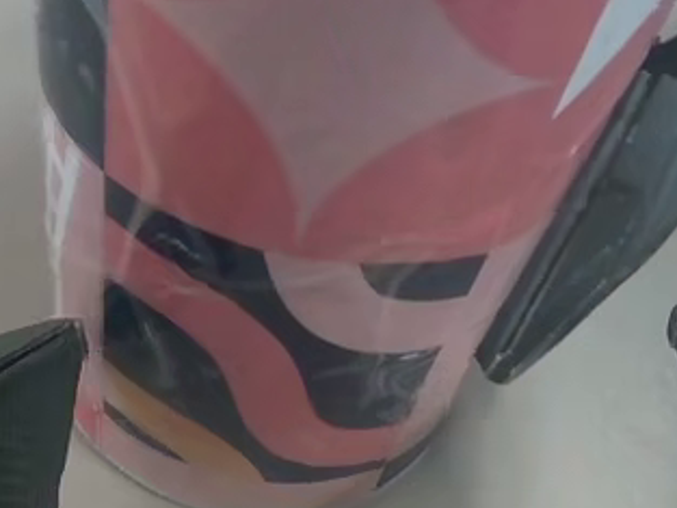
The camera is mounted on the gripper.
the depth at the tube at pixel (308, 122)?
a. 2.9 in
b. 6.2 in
a
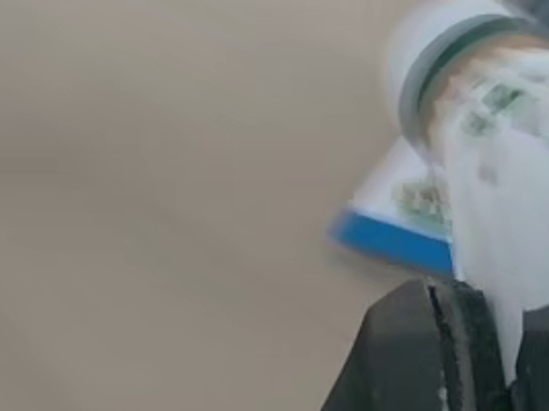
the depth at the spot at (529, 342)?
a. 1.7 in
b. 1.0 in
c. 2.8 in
c
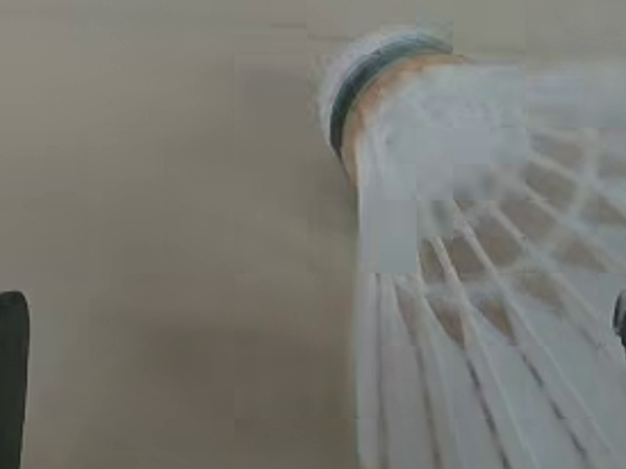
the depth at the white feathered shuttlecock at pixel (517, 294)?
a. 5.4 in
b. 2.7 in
a
